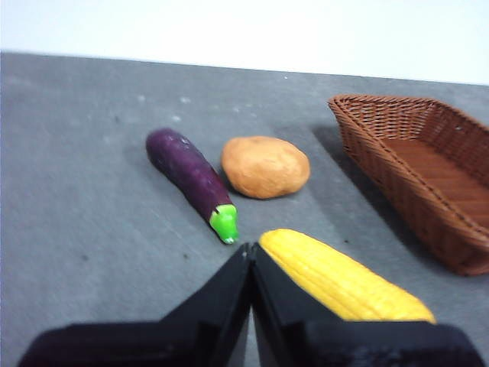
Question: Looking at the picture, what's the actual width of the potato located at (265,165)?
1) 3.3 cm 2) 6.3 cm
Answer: 2

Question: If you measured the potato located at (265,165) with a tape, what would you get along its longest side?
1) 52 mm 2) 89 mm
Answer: 2

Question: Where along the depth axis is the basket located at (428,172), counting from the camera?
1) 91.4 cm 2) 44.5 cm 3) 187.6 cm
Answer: 2

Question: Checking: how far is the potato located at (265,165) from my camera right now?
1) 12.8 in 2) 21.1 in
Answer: 1

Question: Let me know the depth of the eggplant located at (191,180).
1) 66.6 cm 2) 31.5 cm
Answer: 2

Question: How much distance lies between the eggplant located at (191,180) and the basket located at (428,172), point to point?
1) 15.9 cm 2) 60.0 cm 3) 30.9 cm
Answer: 3

